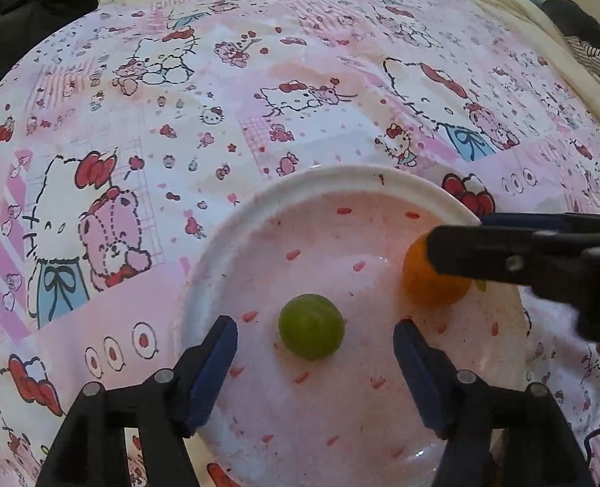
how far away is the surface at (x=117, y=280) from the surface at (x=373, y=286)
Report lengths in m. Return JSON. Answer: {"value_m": 0.144}
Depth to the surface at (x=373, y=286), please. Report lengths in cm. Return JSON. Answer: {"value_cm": 15.2}
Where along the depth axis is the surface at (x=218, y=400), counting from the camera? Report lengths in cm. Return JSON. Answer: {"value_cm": 10.7}
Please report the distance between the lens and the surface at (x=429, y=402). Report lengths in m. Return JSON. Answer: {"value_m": 0.066}
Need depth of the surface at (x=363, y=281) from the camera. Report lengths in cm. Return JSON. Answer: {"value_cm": 15.3}
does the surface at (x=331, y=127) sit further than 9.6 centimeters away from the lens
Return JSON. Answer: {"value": true}
